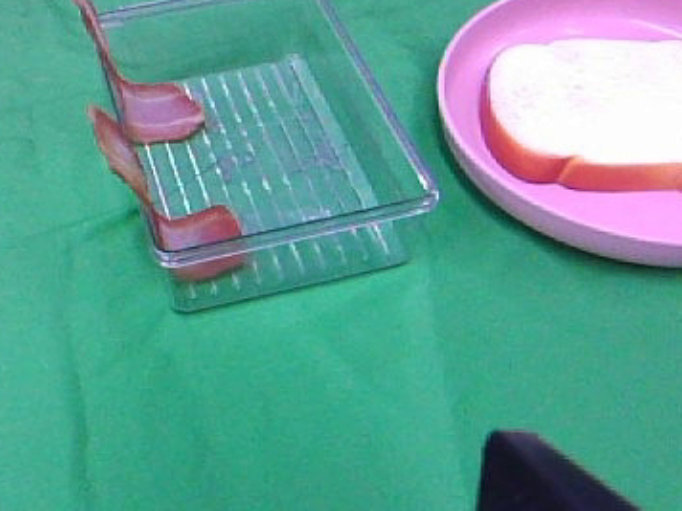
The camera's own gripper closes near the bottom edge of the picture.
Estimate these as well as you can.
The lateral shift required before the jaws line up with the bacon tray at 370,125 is 9 cm to the right.
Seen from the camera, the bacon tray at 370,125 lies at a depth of 49 cm.
